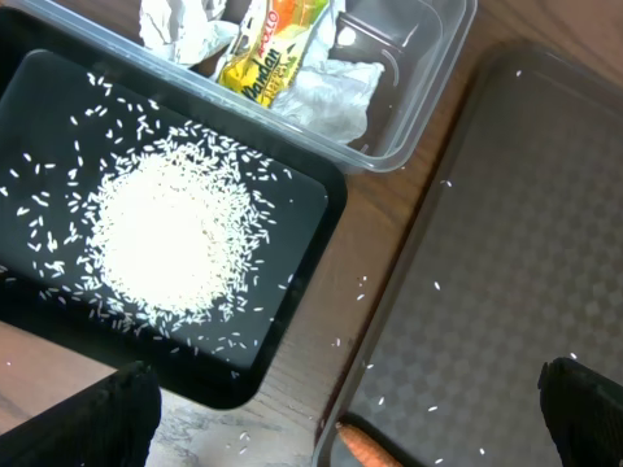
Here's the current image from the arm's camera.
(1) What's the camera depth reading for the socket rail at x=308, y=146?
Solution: I can't spot any socket rail.
(2) Which would the camera see as farther away: the yellow-green wrapper or the surface at x=129, y=411?
Solution: The yellow-green wrapper is the more distant one.
(3) I want to know how far the surface at x=515, y=283 is from the surface at x=591, y=31.
Solution: Best guess: 23.3 centimeters.
(4) At which pixel can you see the brown serving tray, and how far away, in centimetres?
Solution: x=578, y=234, 34.4 centimeters
(5) depth from camera for the surface at x=343, y=286
Solution: 33.8 centimeters, roughly.
